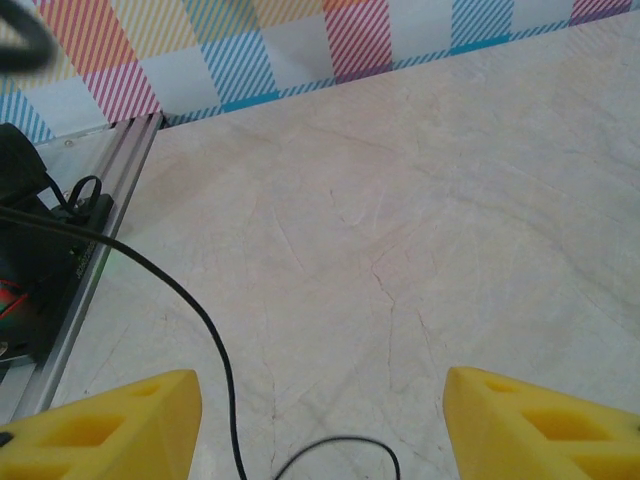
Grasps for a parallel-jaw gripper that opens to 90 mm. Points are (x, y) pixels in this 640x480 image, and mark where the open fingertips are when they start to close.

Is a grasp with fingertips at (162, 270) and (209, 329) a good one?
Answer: No

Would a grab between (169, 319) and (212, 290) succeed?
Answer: Yes

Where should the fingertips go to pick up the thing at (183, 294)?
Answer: [[177, 308], [197, 288]]

